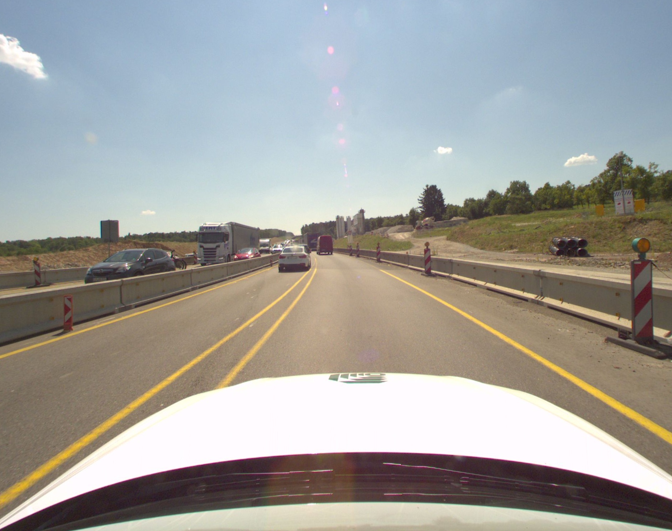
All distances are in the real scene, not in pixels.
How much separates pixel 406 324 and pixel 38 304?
6.91 metres

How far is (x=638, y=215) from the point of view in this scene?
30.8m

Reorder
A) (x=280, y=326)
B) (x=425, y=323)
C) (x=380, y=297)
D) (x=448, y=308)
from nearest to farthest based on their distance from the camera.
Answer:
(x=425, y=323) → (x=280, y=326) → (x=448, y=308) → (x=380, y=297)

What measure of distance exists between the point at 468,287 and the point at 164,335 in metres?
8.81

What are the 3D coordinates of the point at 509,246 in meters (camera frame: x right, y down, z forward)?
(20.28, -2.25, 39.40)

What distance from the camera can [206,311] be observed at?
8.76 m

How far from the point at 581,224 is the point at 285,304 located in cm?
3702

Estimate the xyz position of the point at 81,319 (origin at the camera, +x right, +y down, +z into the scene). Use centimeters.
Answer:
(-534, 111, 769)

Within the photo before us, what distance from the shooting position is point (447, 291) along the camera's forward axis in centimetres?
1036

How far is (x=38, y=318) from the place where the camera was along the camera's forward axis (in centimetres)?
690

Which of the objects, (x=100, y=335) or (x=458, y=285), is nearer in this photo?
(x=100, y=335)

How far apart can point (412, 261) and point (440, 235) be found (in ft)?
182

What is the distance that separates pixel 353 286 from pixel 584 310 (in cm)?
738

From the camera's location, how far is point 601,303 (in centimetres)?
590

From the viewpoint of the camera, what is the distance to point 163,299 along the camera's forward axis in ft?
37.0

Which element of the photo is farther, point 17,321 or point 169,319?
point 169,319

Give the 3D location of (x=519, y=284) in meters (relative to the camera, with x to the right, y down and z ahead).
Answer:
(4.70, 0.48, 8.69)

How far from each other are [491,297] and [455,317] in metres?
2.72

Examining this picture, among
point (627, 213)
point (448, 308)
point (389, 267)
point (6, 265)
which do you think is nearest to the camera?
point (448, 308)

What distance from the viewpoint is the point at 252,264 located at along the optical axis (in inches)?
876

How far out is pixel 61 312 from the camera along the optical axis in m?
6.83

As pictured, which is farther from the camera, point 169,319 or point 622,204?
point 622,204

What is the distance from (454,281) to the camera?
1290 centimetres
